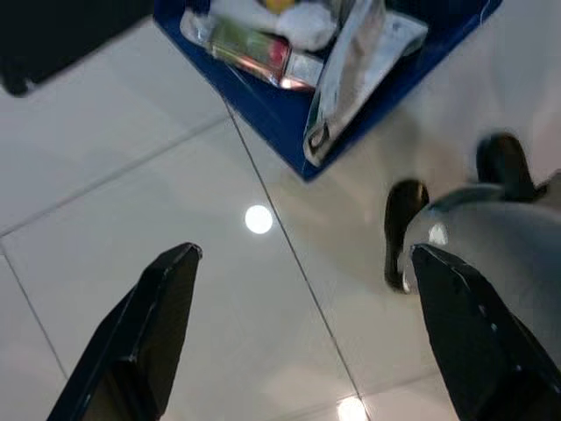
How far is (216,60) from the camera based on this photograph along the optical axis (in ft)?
1.665

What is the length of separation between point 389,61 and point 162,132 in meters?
0.438

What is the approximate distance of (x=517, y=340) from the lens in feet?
0.227

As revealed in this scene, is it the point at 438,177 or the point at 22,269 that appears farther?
the point at 22,269

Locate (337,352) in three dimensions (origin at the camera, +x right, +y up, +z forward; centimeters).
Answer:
(10.0, -26.3, 65.7)

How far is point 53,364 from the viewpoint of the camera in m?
0.770

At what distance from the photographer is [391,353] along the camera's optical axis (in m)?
0.642

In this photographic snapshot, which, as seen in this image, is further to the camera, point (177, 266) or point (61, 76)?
point (61, 76)

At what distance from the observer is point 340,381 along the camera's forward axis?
0.660 m

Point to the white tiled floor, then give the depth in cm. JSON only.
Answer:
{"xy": [131, 211], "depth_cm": 69.7}

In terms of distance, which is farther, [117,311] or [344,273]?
[344,273]

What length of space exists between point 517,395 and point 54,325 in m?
0.899

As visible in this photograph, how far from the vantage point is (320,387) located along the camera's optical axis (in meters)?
0.668

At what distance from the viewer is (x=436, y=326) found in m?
0.097

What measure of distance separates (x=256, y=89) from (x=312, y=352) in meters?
0.474

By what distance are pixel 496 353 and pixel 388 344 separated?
0.628 metres

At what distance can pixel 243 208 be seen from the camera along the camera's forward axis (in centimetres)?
66.1

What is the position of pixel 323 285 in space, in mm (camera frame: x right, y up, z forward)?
(75, -138, 651)
